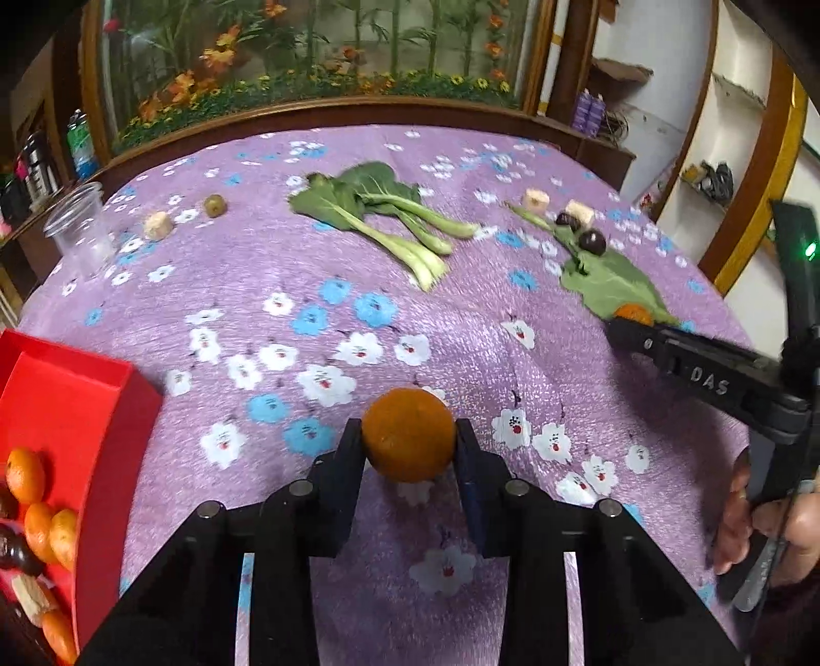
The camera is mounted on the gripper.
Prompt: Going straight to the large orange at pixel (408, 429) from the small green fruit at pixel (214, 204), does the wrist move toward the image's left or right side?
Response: right

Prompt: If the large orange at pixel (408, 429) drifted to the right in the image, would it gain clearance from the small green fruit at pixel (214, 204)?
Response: yes

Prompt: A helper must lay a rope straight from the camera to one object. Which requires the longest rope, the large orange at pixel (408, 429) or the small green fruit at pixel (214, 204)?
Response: the small green fruit

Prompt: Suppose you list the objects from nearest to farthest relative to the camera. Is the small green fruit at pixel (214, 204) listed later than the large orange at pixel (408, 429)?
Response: yes

